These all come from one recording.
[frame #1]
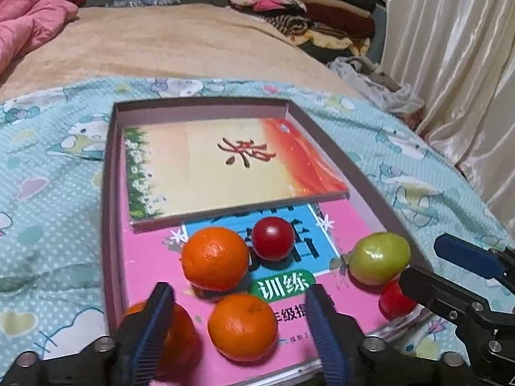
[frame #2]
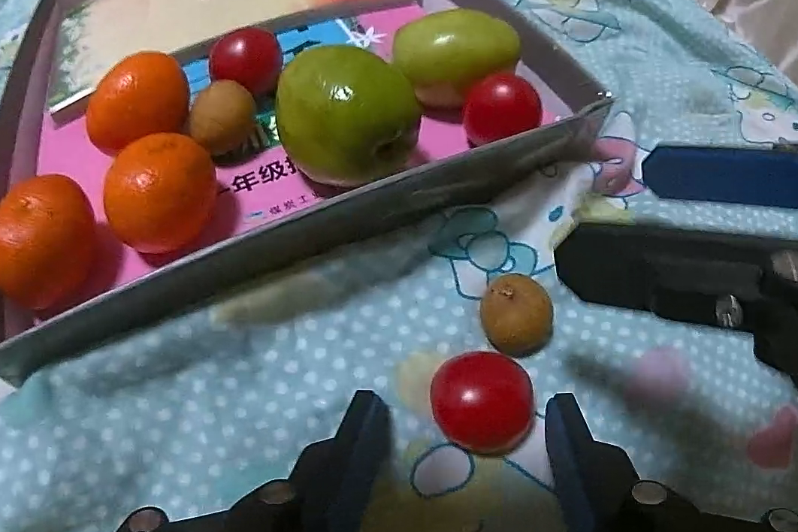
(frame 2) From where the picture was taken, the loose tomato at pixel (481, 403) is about 11.8 centimetres away.
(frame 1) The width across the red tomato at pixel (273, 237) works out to 3.1 centimetres.
